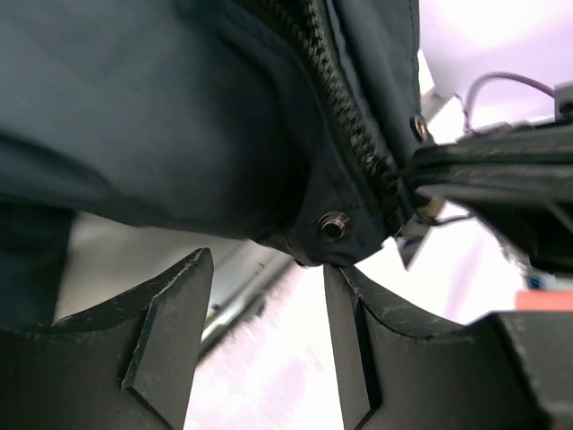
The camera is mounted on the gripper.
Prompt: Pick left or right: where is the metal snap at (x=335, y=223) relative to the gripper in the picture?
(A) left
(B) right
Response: B

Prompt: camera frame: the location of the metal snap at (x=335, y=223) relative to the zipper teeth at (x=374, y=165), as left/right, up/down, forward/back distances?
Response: left: 1.1 cm, down: 1.7 cm and forward: 0.8 cm

